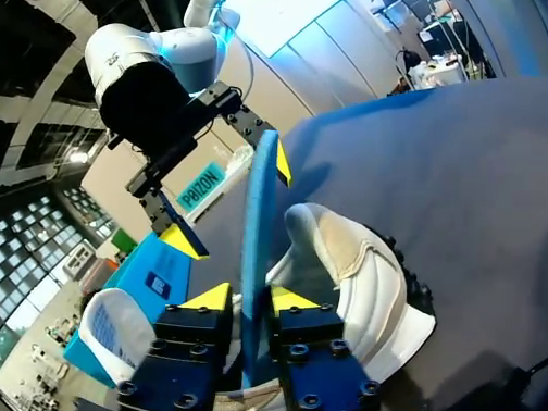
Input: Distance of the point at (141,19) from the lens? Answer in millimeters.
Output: Roughly 3922 mm.
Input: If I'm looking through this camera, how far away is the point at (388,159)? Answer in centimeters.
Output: Roughly 30.0 cm.
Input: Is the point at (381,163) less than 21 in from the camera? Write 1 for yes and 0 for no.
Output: 1
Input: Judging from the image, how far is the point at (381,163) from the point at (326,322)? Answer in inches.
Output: Roughly 11.3 in.
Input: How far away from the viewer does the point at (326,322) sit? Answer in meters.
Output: Roughly 0.077 m.
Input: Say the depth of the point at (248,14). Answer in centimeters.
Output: Roughly 138.8 cm.
